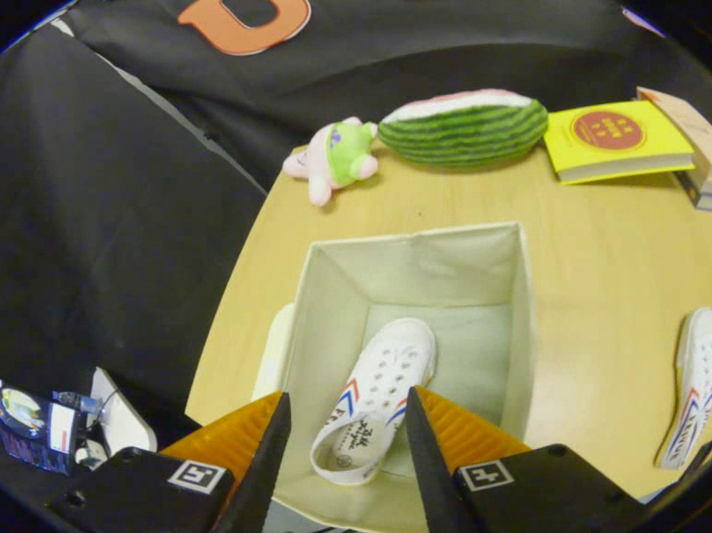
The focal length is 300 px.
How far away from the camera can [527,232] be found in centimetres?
36.0

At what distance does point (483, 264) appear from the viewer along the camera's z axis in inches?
9.98

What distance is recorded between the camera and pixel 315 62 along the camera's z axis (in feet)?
1.655

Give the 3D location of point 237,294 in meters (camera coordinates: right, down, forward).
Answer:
(-0.231, 0.062, 0.548)

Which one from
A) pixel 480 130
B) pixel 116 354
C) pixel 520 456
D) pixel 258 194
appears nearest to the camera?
pixel 520 456

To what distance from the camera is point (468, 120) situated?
368mm

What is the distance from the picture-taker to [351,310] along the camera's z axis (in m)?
0.348

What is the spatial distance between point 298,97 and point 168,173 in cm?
45.2

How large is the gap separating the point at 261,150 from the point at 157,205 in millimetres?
360

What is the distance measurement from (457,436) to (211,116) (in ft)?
3.058

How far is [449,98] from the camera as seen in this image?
1.238 ft

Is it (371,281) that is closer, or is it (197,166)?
(371,281)

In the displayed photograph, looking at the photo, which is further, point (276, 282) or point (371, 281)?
point (276, 282)

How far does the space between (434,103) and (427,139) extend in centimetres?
7.2

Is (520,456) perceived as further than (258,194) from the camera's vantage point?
No

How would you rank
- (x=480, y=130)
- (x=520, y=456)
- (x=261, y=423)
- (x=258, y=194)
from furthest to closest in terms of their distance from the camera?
(x=258, y=194), (x=480, y=130), (x=261, y=423), (x=520, y=456)

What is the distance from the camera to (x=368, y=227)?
48.6 cm

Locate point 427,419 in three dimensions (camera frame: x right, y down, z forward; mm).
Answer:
(32, 77, 112)

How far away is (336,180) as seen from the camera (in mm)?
514

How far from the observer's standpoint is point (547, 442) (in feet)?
0.684

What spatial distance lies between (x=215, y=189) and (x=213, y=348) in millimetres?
618

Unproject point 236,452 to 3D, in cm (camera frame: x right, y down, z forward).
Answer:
(-4.4, 7.8, 8.2)

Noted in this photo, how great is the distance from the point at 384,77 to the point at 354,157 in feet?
0.906
